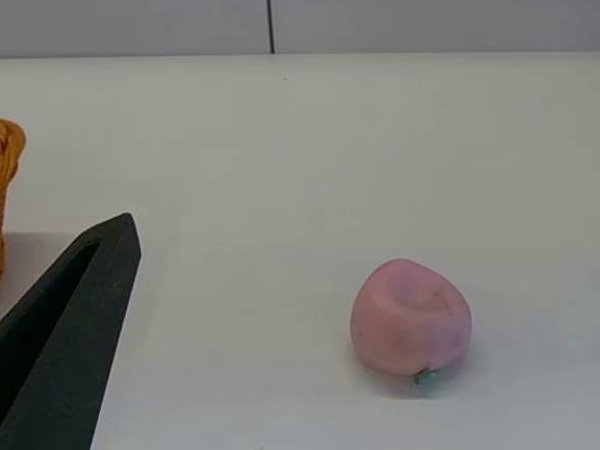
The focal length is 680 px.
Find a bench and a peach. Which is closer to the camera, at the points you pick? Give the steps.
Bench: at (333, 121), depth ≈ 57.7 cm
Peach: at (411, 319), depth ≈ 31.4 cm
Depths: 31.4 < 57.7
Answer: peach
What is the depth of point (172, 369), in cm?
35.6
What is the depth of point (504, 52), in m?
0.691
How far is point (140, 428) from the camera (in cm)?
32.7
